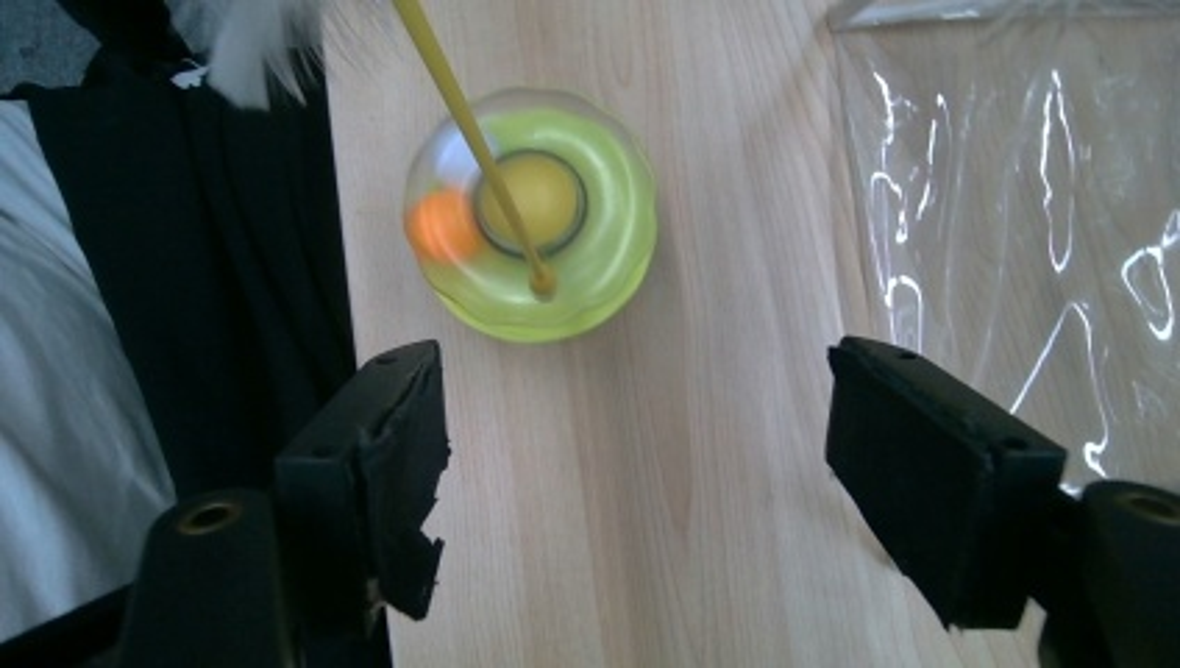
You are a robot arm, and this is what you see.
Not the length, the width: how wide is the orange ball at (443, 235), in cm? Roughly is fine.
2

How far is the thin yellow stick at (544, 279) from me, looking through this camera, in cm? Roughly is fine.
19

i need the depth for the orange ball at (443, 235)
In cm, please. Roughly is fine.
20

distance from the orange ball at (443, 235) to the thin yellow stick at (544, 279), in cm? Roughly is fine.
4

